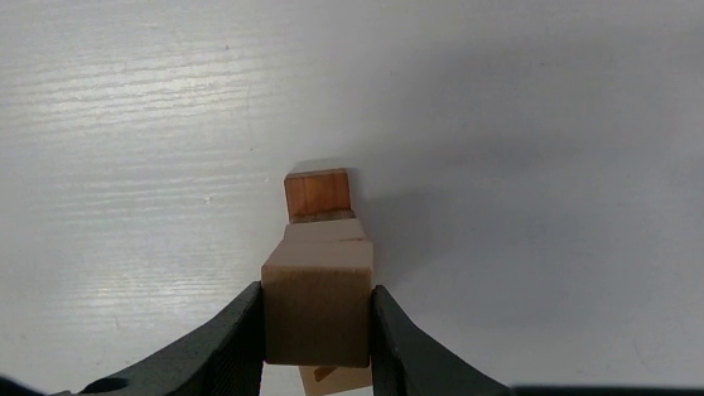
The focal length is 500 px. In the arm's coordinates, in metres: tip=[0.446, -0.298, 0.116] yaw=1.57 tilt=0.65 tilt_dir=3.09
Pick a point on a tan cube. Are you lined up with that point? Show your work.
Tan cube: pixel (318, 304)
Going straight down, the gripper lands at: (317, 289)
Gap right in the image: about 0.000 m
Gap up in the image: about 0.000 m
Image right, in the arm's axes = (cos(yaw), sin(yaw)) = (cos(1.57), sin(1.57)) = (0.001, 1.000)
Image up, in the arm's axes = (-sin(yaw), cos(yaw)) = (-1.000, 0.001)
Move = gap right * image right + gap up * image up = 0.000 * (0.001, 1.000) + 0.000 * (-1.000, 0.001) = (0.000, 0.000) m
New position = tip + move = (0.446, -0.298) + (0.000, 0.000) = (0.446, -0.298) m
Length of the move = sqrt(0.000^2 + 0.000^2) = 0.000 m
Lined up (within 0.02 m)? 0.000 < 0.02, so yes
